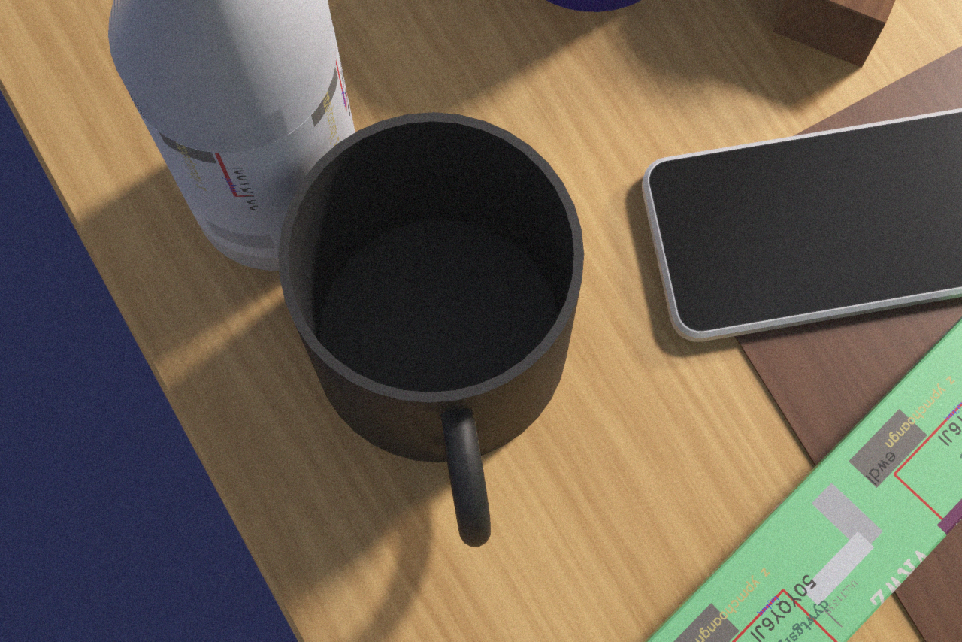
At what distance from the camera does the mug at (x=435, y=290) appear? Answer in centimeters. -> 54.0 cm.
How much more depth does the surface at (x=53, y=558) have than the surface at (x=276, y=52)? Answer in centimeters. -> 97.2 cm.
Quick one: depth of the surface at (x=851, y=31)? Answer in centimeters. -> 54.8 cm.
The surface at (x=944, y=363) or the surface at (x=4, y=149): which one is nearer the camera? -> The surface at (x=944, y=363).
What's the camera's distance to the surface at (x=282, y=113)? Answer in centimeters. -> 42.8 cm.
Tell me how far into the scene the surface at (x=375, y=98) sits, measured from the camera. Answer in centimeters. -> 56.6 cm.
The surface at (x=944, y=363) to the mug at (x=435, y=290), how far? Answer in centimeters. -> 17.4 cm.
